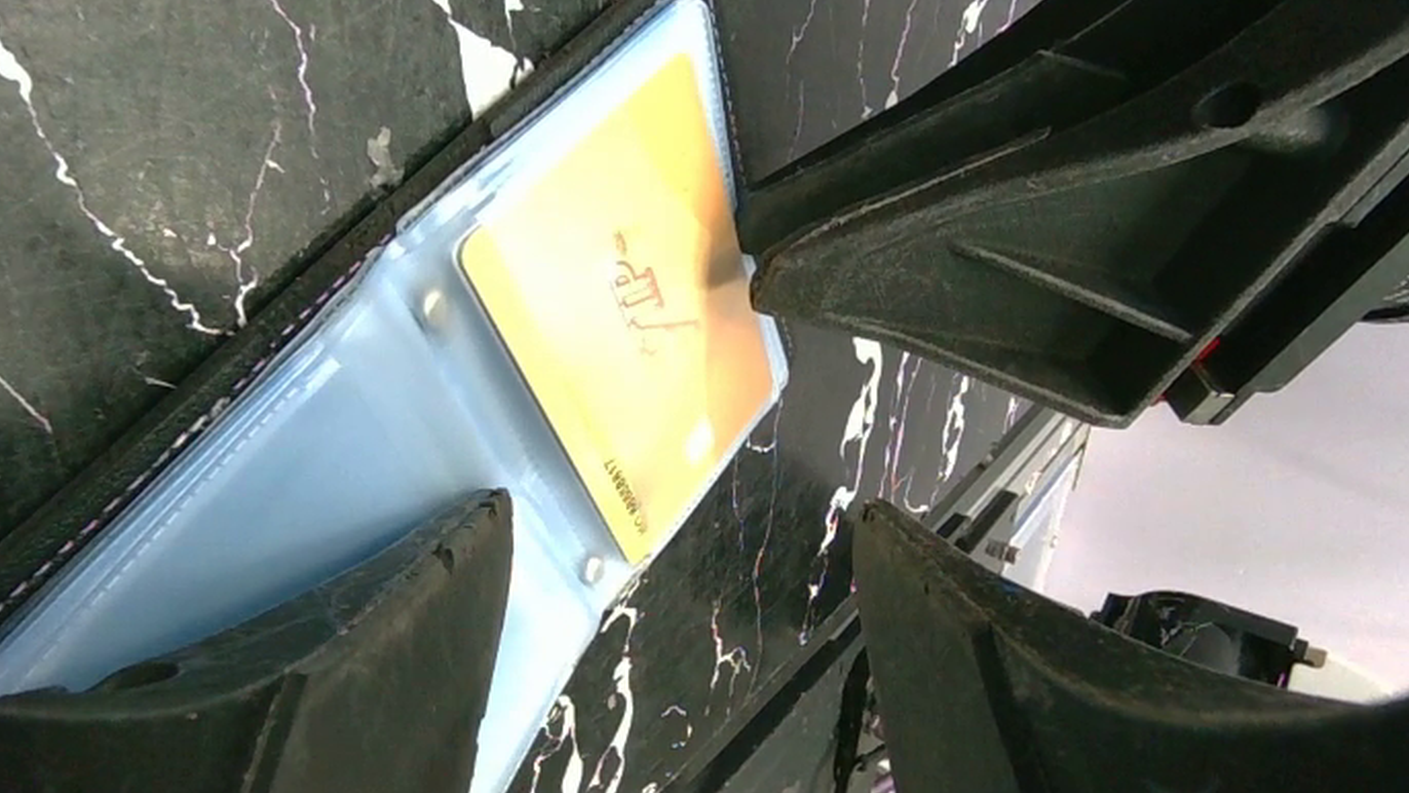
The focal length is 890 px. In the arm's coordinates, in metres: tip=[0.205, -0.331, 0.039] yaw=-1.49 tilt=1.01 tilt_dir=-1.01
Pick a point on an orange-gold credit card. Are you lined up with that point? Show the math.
Orange-gold credit card: pixel (600, 263)
Spot straight below the gripper: (589, 477)
Error right in the picture ≈ 0.005 m
Error up in the picture ≈ 0.039 m
Picture right, in the arm's axes = (cos(yaw), sin(yaw)) = (cos(-1.49), sin(-1.49)) = (0.081, -0.997)
Picture up, in the arm's axes = (-sin(yaw), cos(yaw)) = (0.997, 0.081)
Move = error right × picture right + error up × picture up = 0.005 × (0.081, -0.997) + 0.039 × (0.997, 0.081) = (0.039, -0.002) m
Goal = tip + move = (0.205, -0.331) + (0.039, -0.002) = (0.244, -0.333) m
Distance to move = √(0.039² + (-0.002)²) = 0.039 m
Lined up (within 0.02 m)? 0.039 ≥ 0.02, so no
